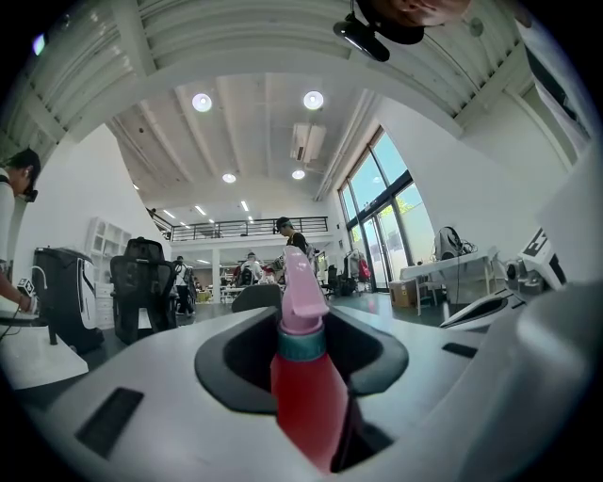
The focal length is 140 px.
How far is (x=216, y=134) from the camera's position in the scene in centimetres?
412.8

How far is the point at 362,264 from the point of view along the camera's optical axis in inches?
161.69

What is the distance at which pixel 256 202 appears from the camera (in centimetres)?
624.9

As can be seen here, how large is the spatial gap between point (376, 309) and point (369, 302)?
0.67m

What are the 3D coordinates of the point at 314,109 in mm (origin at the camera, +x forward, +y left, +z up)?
(3494, -440, 3988)

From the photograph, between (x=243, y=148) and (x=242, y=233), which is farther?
(x=242, y=233)

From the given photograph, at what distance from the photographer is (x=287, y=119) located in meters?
3.95

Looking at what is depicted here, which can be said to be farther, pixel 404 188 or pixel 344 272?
pixel 344 272

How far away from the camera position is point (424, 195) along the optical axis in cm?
209.6

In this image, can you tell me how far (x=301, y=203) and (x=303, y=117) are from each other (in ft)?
12.03

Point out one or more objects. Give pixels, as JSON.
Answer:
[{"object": "spray bottle", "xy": [303, 387]}]

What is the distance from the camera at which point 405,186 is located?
275.1 centimetres

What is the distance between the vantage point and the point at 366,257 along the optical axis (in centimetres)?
435.6

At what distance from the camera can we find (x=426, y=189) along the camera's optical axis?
203.7 centimetres

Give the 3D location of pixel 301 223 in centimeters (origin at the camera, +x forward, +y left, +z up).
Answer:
(641.0, -4.6, 67.4)

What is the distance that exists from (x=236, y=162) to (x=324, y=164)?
394.7 cm

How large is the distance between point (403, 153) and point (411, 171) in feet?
1.46

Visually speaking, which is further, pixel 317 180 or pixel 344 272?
pixel 317 180
